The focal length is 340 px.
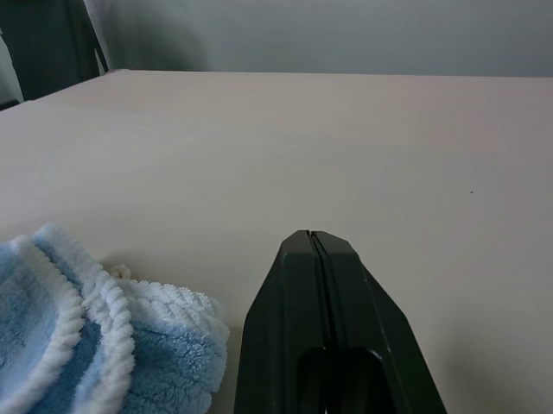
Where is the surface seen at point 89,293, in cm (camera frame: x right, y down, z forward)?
(-7.0, 3.3, 12.9)

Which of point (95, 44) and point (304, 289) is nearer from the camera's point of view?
point (304, 289)

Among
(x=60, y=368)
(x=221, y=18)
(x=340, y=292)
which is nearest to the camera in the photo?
(x=340, y=292)

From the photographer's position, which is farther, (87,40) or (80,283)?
(87,40)

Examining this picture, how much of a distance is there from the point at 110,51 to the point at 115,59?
2.5cm

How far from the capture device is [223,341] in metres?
0.12

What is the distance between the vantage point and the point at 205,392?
0.11m

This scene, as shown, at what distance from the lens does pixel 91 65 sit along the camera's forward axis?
0.86 m

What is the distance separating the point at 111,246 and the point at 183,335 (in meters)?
0.13

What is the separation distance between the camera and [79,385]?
10.4 centimetres

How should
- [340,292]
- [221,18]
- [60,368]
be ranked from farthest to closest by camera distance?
[221,18] → [60,368] → [340,292]

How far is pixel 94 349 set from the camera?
111 millimetres

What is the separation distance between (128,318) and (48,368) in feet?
0.09

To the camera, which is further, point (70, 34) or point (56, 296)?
point (70, 34)

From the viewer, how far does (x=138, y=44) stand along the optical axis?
0.89 metres

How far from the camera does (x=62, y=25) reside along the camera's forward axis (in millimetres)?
840

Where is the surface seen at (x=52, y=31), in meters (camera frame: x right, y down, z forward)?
(-0.558, -0.446, 0.856)

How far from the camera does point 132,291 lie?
137mm

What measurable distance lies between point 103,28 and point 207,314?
101.1cm

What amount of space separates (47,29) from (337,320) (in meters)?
1.09

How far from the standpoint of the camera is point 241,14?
820 millimetres

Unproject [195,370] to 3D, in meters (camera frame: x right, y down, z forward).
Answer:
(-0.025, 0.054, 0.111)

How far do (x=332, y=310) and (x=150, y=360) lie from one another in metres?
0.08
